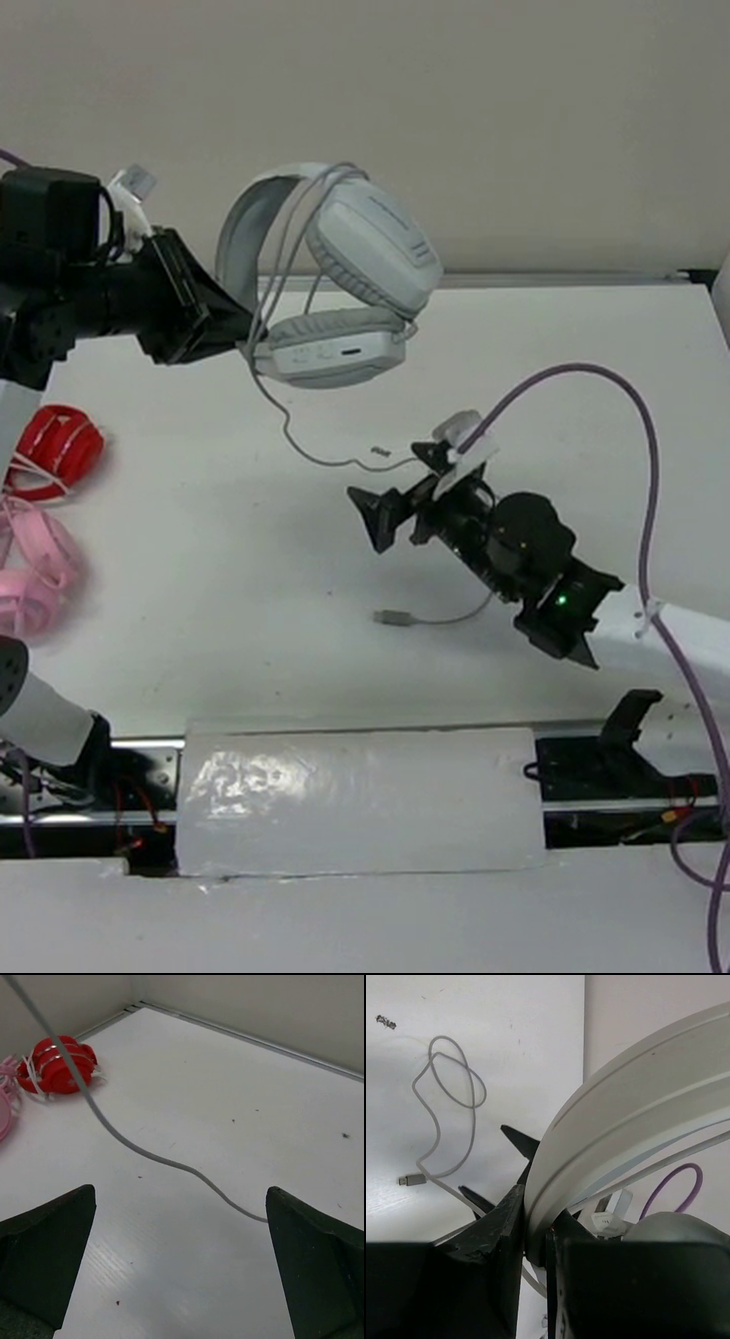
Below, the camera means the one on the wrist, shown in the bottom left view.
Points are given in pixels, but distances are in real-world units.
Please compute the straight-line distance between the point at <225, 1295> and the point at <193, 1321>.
43 mm
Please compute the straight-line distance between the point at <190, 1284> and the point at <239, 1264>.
59 mm
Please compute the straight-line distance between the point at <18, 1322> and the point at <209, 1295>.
262 mm
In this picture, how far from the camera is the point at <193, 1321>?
302 mm
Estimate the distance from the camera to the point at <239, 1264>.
335 mm
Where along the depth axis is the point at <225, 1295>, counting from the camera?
315 mm
